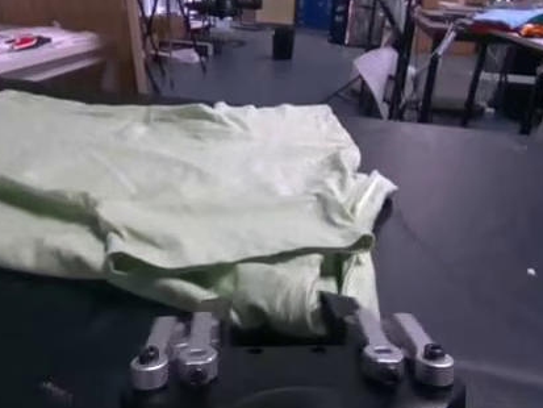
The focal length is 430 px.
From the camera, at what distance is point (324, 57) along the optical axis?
548.9 cm

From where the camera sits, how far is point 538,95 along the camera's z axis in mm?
2093

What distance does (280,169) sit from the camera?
1.428 ft

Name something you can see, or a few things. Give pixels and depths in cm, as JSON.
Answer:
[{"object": "bunched hem", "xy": [280, 283], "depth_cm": 25.7}]

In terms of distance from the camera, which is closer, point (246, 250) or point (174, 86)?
point (246, 250)

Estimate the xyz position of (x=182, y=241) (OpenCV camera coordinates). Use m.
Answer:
(-0.058, 0.024, 0.277)

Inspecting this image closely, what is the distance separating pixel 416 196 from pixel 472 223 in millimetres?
57

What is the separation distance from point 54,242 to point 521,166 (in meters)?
0.475

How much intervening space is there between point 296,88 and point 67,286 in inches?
155.98

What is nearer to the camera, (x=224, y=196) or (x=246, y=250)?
(x=246, y=250)

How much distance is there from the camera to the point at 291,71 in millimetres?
4740

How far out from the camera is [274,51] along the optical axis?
5.403 metres

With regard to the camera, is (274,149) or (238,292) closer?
(238,292)

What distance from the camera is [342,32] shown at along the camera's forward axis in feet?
22.167

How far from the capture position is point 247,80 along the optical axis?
14.126 ft

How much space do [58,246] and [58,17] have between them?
4.894 ft

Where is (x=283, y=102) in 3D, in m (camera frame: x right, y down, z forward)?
(0.096, -0.865, 3.680)

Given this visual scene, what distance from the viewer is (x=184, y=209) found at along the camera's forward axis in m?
0.323
